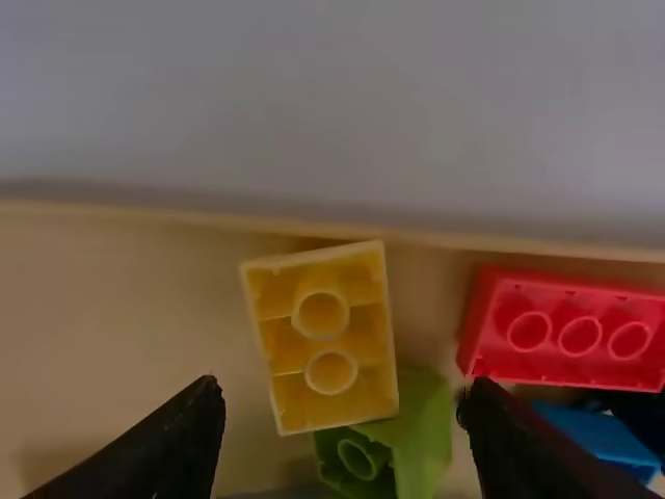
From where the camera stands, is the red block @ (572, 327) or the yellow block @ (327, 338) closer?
The yellow block is in front.
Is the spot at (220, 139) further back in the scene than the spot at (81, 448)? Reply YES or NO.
NO
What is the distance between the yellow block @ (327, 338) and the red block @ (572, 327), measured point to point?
About 7.3 cm apart.
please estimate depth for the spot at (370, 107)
Around 10.3 cm.
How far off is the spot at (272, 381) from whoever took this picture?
Close to 10.0 cm.
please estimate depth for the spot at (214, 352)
Depth: 12.2 cm.
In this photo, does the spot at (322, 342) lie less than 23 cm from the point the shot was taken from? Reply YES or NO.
YES
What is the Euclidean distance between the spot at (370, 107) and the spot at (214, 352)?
I'd say 8.3 cm.
